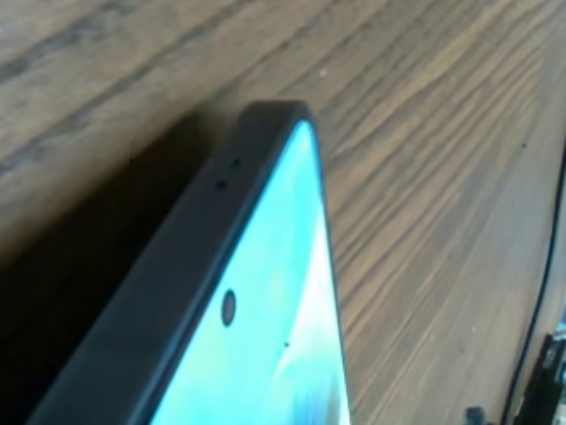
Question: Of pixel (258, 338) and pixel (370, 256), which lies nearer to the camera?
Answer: pixel (258, 338)

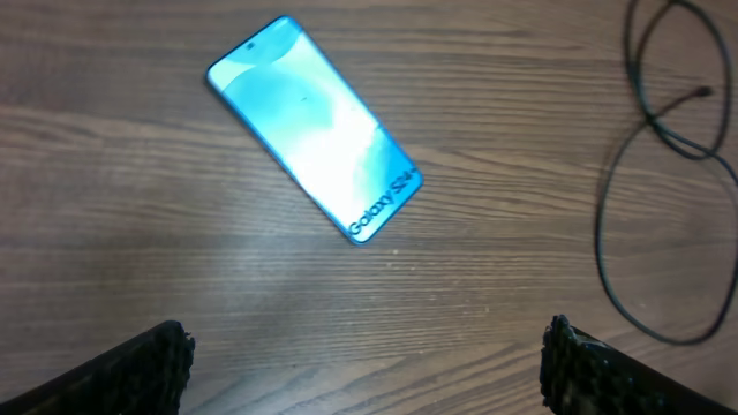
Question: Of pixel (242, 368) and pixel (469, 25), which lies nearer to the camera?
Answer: pixel (242, 368)

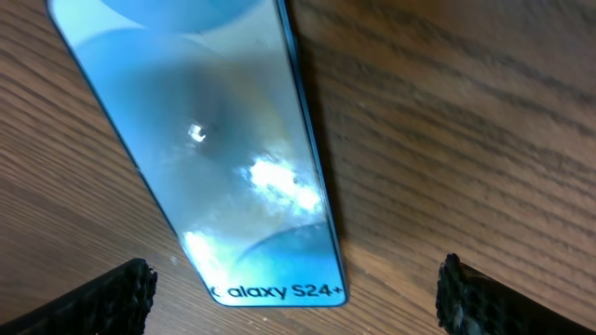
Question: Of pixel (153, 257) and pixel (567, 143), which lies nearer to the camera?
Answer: pixel (567, 143)

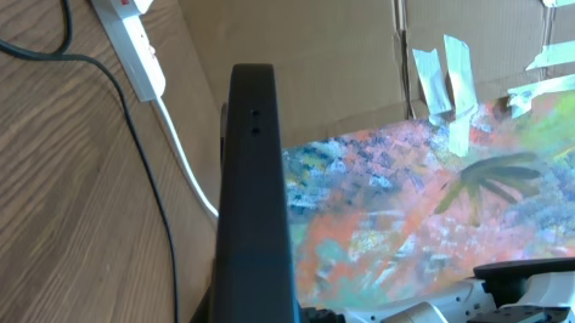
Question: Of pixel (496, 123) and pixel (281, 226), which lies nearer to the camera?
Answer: pixel (281, 226)

